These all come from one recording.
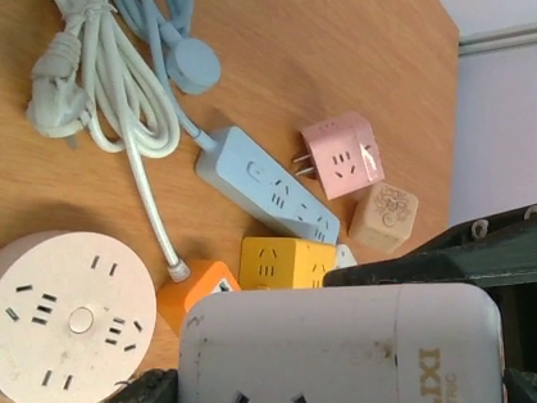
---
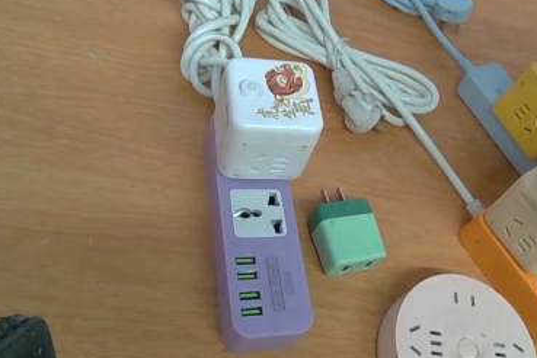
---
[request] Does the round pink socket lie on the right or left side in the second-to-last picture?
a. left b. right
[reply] a. left
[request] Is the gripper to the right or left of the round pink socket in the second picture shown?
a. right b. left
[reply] b. left
